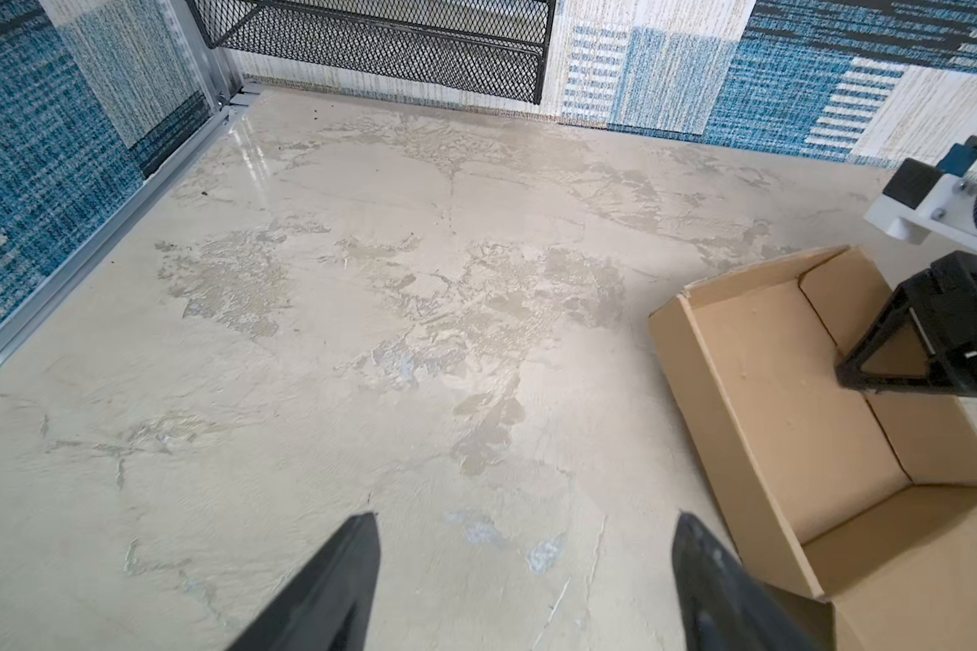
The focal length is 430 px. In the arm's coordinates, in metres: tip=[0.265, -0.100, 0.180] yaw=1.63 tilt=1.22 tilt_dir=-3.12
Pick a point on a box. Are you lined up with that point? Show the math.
Box: at (969, 585)
Spot straight below the gripper: (477, 642)
Error right in the picture ≈ 0.241 m
Error up in the picture ≈ 0.018 m
Picture right, in the arm's axes = (cos(yaw), sin(yaw)) = (cos(1.63), sin(1.63)) = (-0.059, 0.998)
Picture up, in the arm's axes = (-sin(yaw), cos(yaw)) = (-0.998, -0.059)
Move = error right * picture right + error up * picture up = 0.241 * (-0.059, 0.998) + 0.018 * (-0.998, -0.059) = (-0.032, 0.239) m
New position = tip + move = (0.265, -0.100) + (-0.032, 0.239) = (0.233, 0.139) m
Length of the move = sqrt((-0.032)^2 + 0.239^2) = 0.241 m
Lined up (within 0.02 m)? 0.241 >= 0.02, so no
